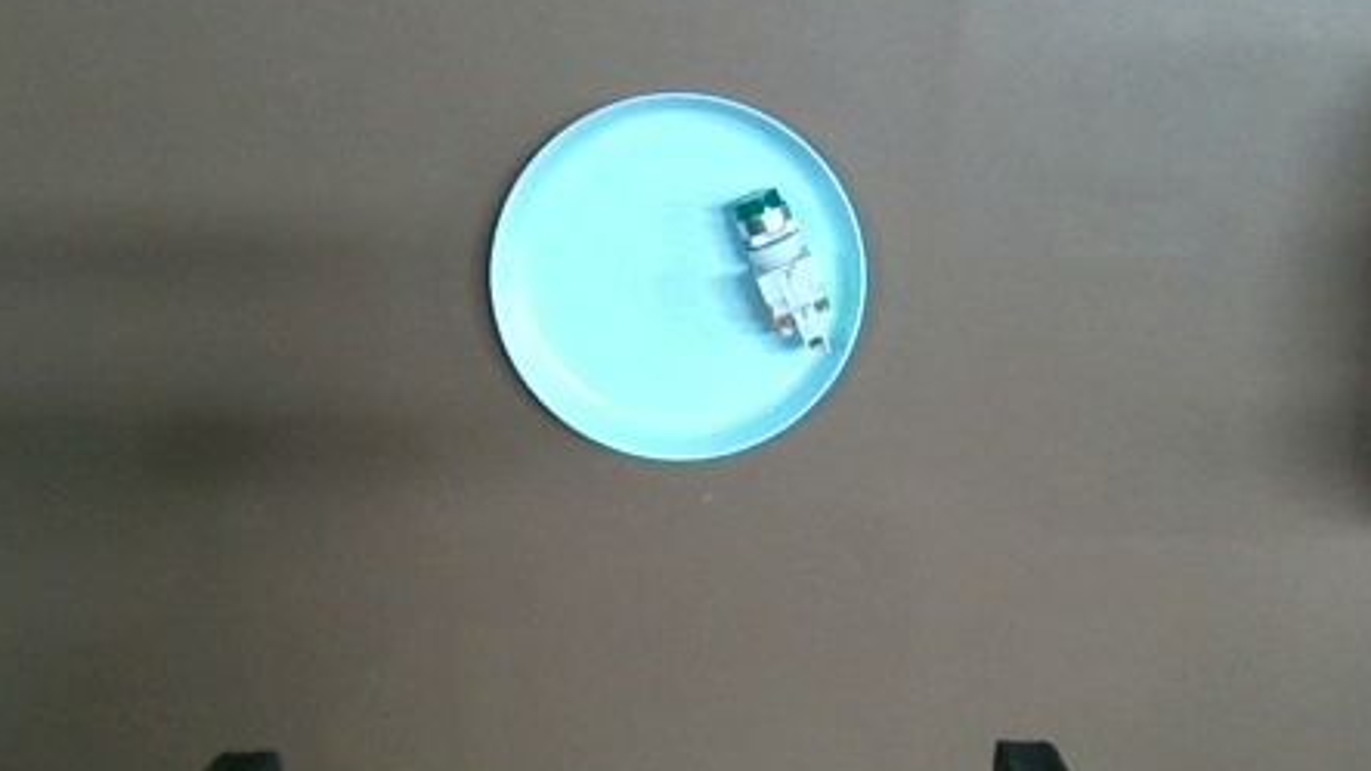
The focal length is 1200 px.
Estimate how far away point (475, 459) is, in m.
0.629
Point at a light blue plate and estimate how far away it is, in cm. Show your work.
Location: (639, 335)
Edge pixels: (547, 145), (810, 408)
Size in the image = √((810 − 547)² + (408 − 145)²) = 372 px
Physical size ≈ 18.5 cm
Depth = focal length × physical size ÷ size in the image = 1200 × 18.5 ÷ 372 = 59.7 cm
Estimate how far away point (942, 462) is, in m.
0.631
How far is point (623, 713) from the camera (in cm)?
66.5
